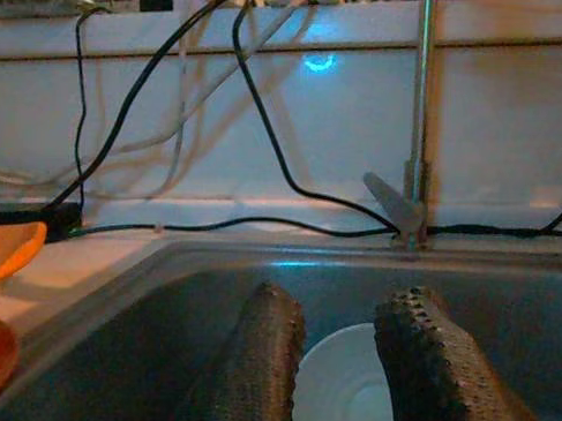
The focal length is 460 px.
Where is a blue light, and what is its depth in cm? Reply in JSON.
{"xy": [316, 62], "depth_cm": 48.9}
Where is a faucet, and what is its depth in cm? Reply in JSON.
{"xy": [406, 208], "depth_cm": 44.8}
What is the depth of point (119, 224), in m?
0.573
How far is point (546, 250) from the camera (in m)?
0.477
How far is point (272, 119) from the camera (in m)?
0.519
